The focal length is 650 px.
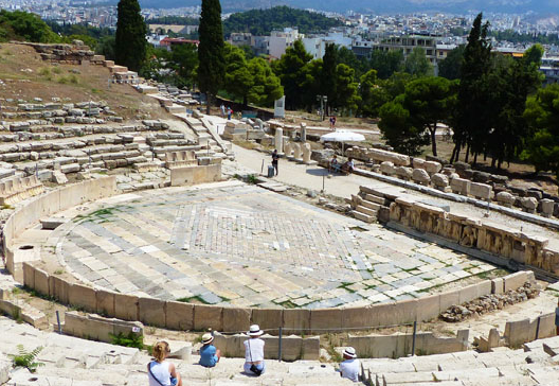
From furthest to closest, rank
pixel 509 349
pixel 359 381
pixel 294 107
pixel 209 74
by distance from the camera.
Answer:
pixel 294 107 → pixel 209 74 → pixel 509 349 → pixel 359 381

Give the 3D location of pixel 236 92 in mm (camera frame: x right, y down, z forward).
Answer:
(-3351, -7945, 52523)

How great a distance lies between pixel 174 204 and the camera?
74.8 ft

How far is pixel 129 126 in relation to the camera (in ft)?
101

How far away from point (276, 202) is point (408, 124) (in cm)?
1449

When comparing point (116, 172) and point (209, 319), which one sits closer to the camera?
point (209, 319)

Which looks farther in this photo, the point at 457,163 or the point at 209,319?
the point at 457,163

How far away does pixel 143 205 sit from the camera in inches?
887

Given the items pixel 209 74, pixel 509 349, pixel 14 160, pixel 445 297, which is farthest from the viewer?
pixel 209 74

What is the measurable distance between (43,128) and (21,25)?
136ft

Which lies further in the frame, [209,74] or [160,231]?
[209,74]

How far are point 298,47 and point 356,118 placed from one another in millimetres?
9679

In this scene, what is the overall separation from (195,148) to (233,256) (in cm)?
1333

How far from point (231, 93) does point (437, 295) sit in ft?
142

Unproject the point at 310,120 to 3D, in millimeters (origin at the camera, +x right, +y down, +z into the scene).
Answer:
(2201, -4997, 44981)

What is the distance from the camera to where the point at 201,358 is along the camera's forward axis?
1052cm

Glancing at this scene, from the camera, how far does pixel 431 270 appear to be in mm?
17081

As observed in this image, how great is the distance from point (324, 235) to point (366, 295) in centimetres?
471

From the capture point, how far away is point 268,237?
1933cm

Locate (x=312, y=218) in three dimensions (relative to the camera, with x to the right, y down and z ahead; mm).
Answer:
(1136, 878, 21716)

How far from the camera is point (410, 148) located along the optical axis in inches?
1430

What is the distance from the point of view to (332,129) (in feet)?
124

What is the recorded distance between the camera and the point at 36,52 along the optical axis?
42.9 metres
